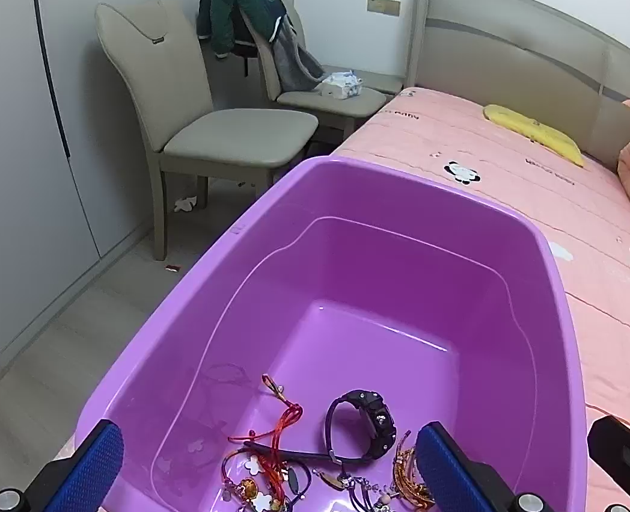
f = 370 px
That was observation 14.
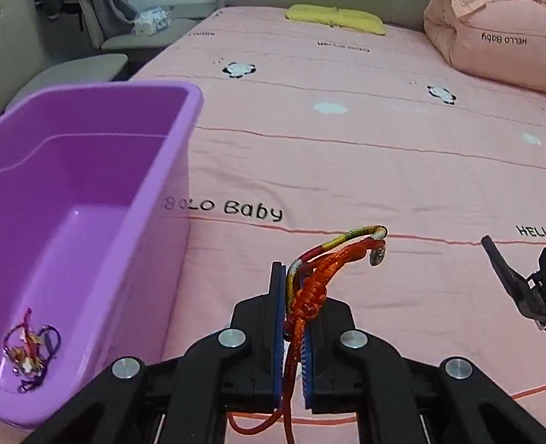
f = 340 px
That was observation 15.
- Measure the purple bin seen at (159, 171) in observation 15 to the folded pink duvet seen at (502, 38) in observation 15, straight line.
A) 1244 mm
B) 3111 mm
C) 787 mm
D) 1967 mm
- A
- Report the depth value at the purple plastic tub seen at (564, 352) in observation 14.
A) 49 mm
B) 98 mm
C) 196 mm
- C
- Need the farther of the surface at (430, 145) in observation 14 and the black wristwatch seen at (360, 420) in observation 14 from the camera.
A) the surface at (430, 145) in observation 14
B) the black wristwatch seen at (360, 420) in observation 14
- A
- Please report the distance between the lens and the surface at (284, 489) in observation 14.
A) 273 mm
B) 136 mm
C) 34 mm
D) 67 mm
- A
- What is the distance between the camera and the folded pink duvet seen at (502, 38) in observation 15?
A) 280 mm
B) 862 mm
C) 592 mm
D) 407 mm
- B
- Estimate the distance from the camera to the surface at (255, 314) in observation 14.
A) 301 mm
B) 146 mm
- A
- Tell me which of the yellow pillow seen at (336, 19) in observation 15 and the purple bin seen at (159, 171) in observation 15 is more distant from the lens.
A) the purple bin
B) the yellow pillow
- B
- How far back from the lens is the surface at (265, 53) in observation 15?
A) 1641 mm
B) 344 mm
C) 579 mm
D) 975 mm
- D
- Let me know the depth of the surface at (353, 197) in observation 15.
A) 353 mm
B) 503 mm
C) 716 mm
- B
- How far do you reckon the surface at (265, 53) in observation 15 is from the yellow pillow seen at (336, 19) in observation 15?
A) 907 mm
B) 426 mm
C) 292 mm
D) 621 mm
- D
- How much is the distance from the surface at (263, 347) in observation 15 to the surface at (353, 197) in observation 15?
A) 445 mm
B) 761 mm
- A
